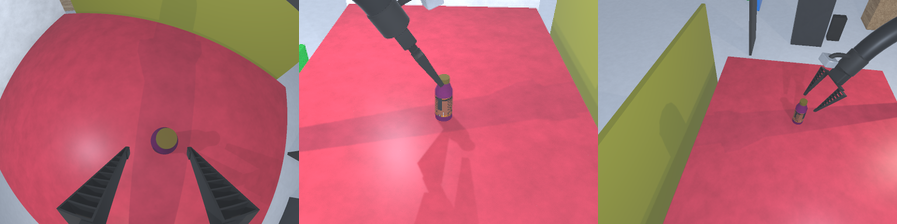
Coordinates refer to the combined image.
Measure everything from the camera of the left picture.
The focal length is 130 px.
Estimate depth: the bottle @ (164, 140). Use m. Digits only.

0.177

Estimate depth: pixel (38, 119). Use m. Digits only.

0.328

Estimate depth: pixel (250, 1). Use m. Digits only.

0.230

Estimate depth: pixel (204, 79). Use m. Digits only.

0.347

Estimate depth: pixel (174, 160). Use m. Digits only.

0.284

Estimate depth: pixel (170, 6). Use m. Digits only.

0.424

